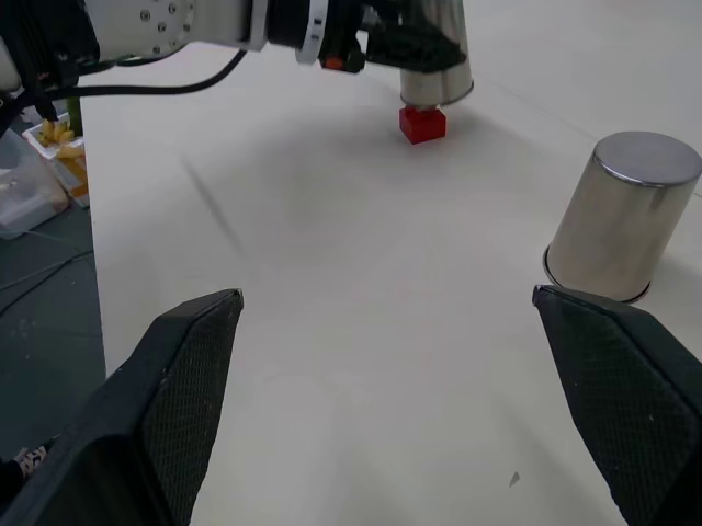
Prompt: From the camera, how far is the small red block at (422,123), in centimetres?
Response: Approx. 36.0cm

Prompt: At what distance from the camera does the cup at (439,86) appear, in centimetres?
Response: Approx. 34.4cm

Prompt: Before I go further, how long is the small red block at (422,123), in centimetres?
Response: Approx. 3.9cm

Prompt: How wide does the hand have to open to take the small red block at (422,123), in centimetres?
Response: Approx. 2.8cm

